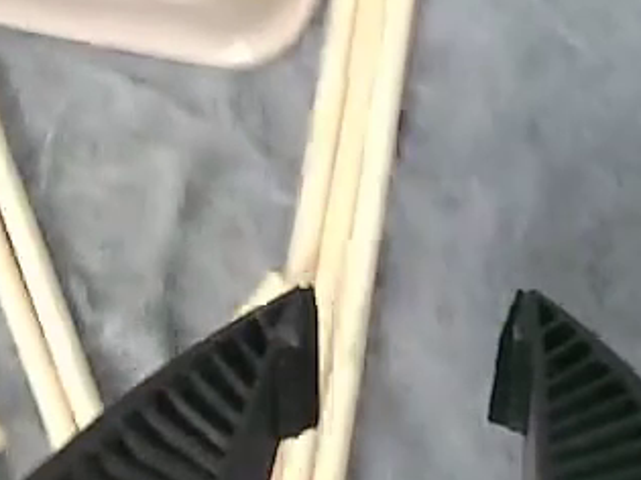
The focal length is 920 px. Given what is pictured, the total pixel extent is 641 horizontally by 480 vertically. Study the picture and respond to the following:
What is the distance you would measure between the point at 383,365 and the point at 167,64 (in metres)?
0.08

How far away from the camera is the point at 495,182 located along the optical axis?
17.0cm

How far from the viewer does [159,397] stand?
0.352ft

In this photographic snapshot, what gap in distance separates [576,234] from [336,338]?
48mm

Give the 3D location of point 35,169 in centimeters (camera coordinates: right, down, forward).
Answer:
(-6.0, -1.5, 20.0)

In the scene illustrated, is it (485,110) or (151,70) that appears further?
(151,70)

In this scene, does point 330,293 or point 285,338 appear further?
point 330,293

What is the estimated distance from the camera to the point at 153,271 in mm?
187

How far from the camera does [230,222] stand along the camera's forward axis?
0.18 metres

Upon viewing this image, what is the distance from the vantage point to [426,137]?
17.5cm

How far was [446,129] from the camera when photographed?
0.571ft

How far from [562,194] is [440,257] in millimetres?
25

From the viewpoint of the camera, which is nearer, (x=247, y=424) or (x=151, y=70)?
(x=247, y=424)

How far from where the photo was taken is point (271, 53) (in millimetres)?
185

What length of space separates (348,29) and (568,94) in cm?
4.5

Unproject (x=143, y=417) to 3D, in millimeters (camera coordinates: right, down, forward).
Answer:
(-19, 19, 103)

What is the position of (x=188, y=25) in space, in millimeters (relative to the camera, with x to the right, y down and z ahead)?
(-26, -42, 181)

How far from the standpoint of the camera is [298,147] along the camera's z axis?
0.18 m

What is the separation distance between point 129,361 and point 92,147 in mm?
46

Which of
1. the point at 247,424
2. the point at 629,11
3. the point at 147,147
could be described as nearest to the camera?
the point at 247,424

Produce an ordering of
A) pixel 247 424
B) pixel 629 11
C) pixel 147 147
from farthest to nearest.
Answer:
pixel 147 147
pixel 629 11
pixel 247 424

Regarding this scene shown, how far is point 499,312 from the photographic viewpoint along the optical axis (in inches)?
6.57

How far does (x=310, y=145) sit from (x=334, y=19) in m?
0.03
